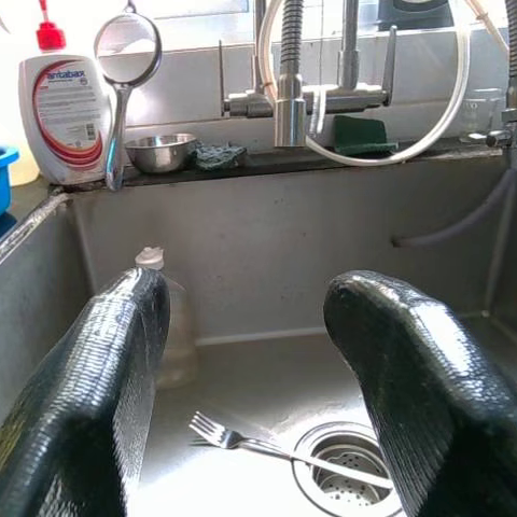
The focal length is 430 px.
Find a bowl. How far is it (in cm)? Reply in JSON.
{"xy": [154, 155], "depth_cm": 47.3}
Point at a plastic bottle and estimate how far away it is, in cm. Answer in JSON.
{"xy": [64, 96], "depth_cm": 44.4}
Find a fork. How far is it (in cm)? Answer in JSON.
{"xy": [222, 436], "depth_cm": 44.3}
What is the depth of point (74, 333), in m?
0.066
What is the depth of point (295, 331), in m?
0.578
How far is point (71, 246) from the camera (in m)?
0.471
